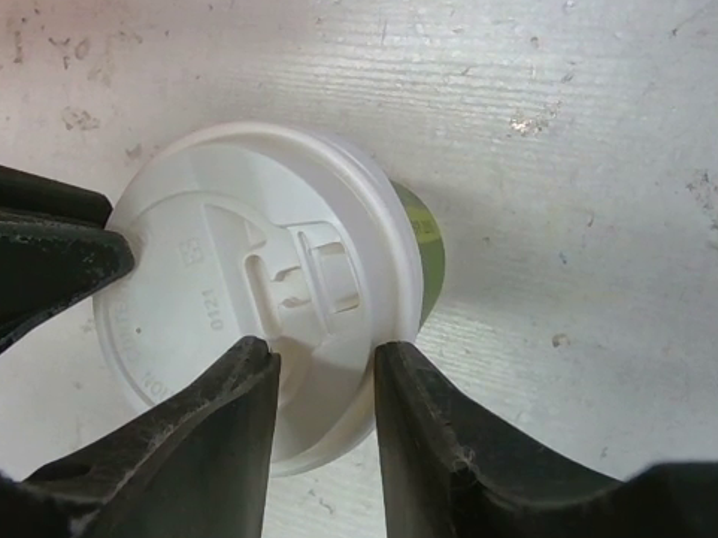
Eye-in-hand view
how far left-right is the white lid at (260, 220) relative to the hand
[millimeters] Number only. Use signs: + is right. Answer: -14
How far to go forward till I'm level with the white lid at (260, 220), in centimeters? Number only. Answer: 2.1
